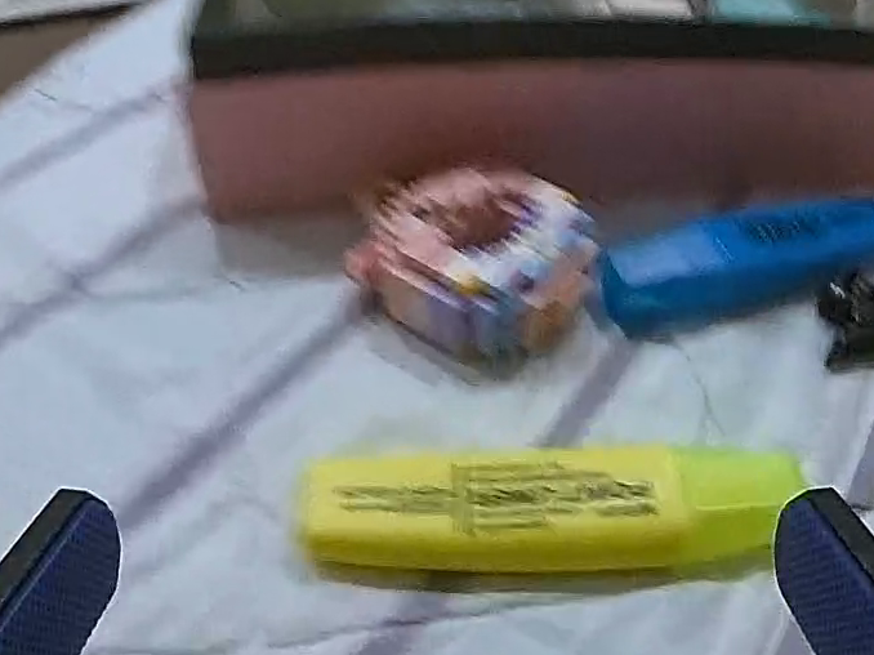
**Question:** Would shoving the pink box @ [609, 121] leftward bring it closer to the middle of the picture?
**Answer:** yes

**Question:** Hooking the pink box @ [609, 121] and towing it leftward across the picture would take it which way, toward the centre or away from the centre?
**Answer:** toward the centre

